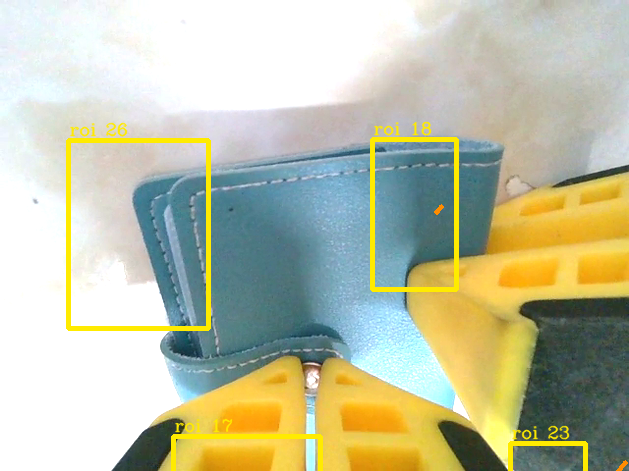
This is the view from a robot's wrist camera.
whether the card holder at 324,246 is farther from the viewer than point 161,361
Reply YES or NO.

NO

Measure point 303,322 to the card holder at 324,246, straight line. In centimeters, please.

2.0 cm

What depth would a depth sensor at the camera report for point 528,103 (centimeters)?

9.7 cm

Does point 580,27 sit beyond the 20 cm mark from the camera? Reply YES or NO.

NO

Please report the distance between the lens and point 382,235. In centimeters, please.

8.6 cm

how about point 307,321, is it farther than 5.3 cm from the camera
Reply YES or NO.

YES

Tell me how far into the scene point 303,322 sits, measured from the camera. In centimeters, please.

9.1 cm

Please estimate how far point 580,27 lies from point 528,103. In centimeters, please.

1.9 cm

